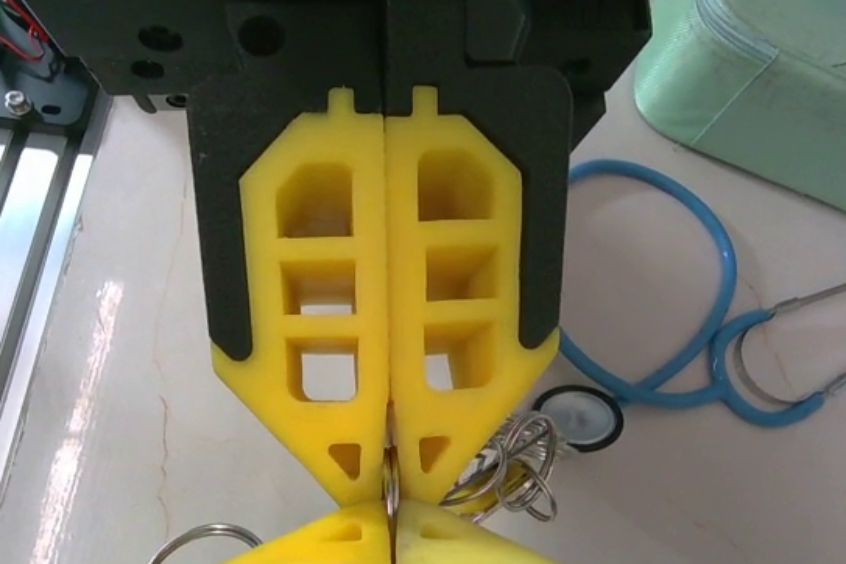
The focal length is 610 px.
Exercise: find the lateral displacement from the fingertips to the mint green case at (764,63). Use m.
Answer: right by 0.21 meters
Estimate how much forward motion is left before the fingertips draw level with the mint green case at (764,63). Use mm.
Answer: 309 millimeters
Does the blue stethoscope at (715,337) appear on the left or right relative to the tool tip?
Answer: right
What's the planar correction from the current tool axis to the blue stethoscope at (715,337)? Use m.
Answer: right by 0.19 meters, then down by 0.10 meters
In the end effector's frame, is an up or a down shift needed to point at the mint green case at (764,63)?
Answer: up
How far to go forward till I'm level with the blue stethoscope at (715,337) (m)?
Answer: 0.25 meters
